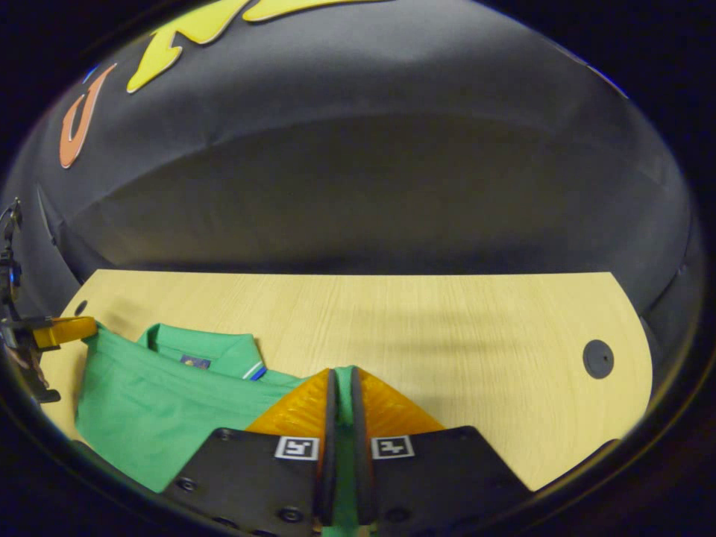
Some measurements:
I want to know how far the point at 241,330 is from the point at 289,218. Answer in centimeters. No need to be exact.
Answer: Around 14 centimeters.
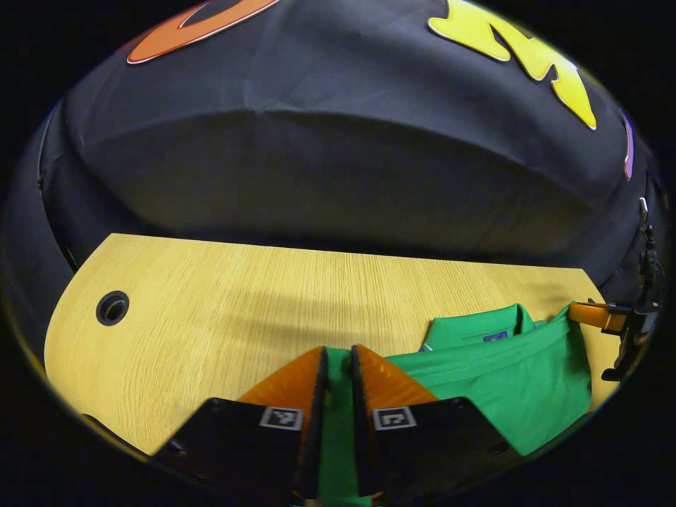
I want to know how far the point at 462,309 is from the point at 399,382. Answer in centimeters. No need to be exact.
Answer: Around 15 centimeters.
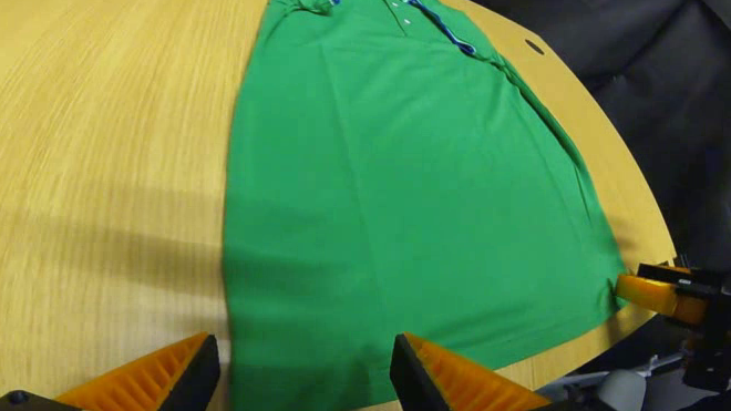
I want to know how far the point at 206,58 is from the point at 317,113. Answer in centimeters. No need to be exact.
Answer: Around 9 centimeters.
